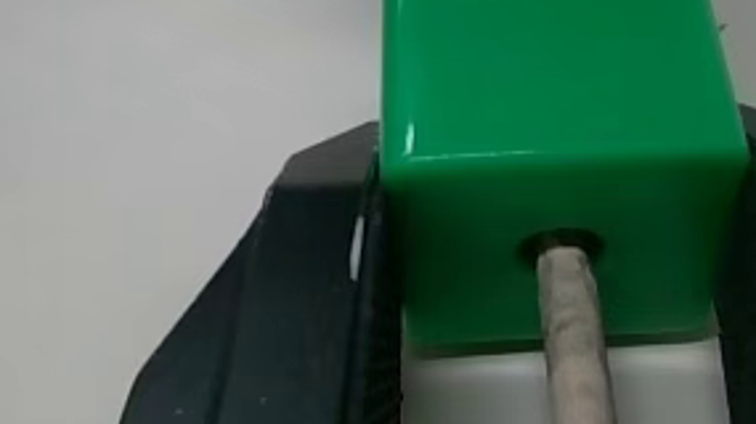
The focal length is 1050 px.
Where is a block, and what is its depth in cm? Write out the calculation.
Pixel: (558, 80)
Edges: (380, 141), (737, 115)
Apparent size = sqrt((737 - 380)**2 + (141 - 115)**2) = 358 px
True size ~ 2.8 cm
Depth = focal length * true size / apparent size = 1050 * 2.8 / 358 = 8.2 cm
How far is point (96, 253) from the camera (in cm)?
11.1
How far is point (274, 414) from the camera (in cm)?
6.2
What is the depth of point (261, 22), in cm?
12.7
